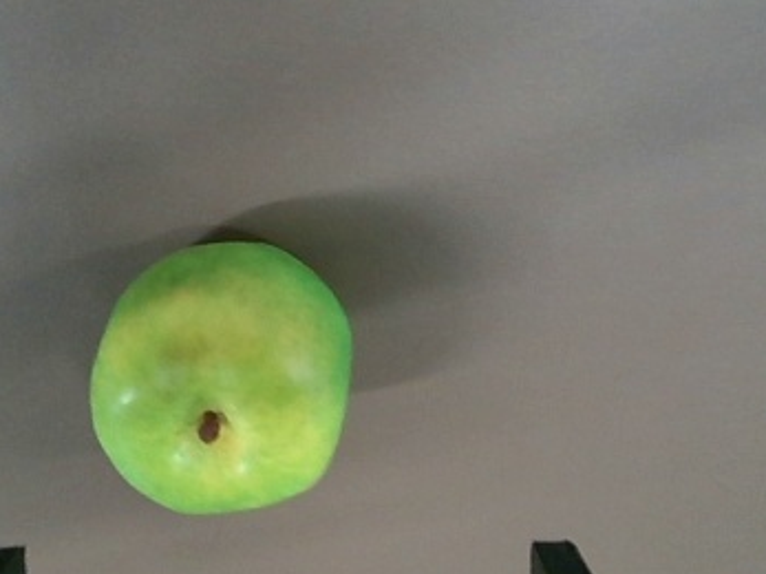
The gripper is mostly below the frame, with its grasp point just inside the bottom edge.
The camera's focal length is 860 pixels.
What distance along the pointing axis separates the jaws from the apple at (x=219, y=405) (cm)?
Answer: 7.9 cm
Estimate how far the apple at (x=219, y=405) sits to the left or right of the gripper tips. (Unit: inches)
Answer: left: 0.8 in
